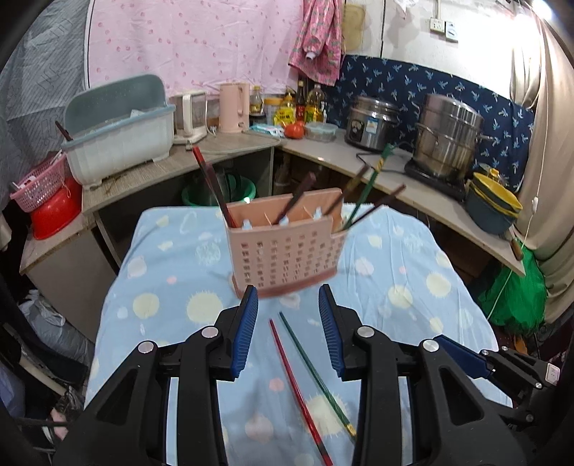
How far back from the lens is point x=351, y=127? Round it. Don't use digits.
=> Thirty-seven inches
What's the camera depth reading for point x=446, y=326? Round it. Don't use digits.
=> Twelve inches
Determine the distance from point x=465, y=153 to point x=351, y=127. Round it. Don't use digits.
=> Twenty-two inches
distance from camera to point x=274, y=146? Round it. Don't use digits.
=> Thirty-five inches
Please report the distance between the lens and point x=375, y=138. Round it. Don't use digits.
=> Thirty-six inches
Can you tell how far point x=371, y=87 is from the camera? Round it. Don't use digits.
=> Thirty-nine inches
Estimate depth: point x=462, y=245. Round it. Don't use digits.
=> Twenty-five inches
Report the depth value at point x=465, y=153. Round it. Don't use digits.
=> Twenty-three inches
